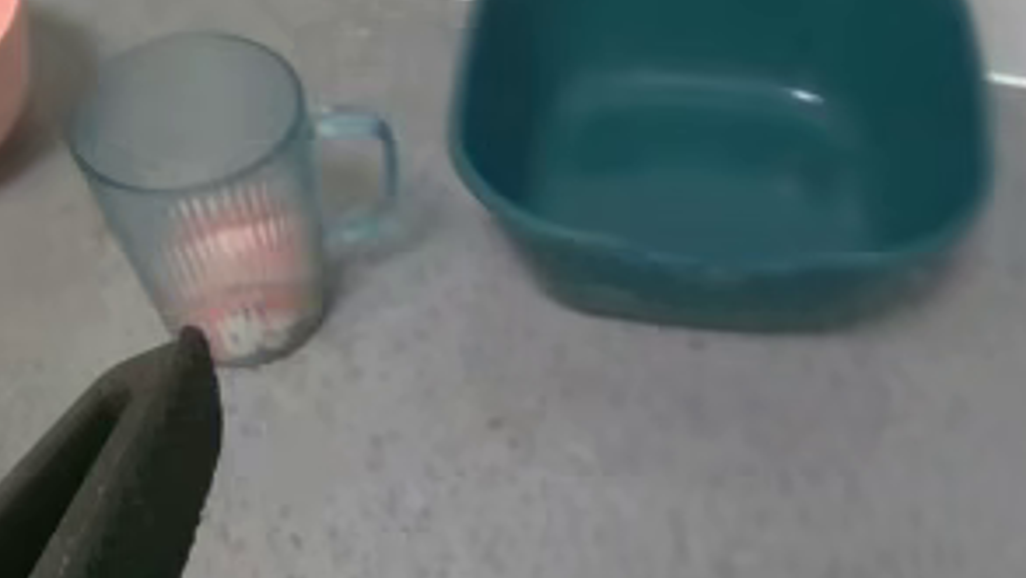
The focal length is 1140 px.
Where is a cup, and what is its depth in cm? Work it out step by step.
Location: (190, 134)
Edges: (88, 96), (331, 261)
Size in pixels = sqrt((331 - 88)^2 + (261 - 96)^2) = 294 px
Real size ≈ 10.7 cm
Depth = focal length * real size / size in pixels = 1140 * 10.7 / 294 = 41.5 cm
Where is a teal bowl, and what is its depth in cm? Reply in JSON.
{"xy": [723, 124], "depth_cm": 54.9}
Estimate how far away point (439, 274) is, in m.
0.504
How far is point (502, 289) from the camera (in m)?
0.499
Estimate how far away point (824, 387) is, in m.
0.470
